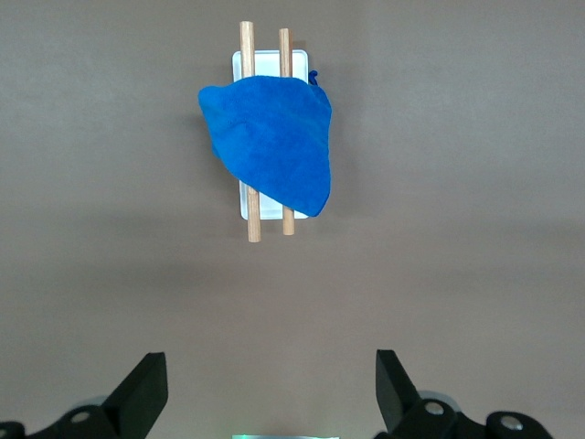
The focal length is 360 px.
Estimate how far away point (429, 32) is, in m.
0.499
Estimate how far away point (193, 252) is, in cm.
56.1
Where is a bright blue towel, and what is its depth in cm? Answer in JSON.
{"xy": [267, 121], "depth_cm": 37.7}
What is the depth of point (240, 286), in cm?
57.4
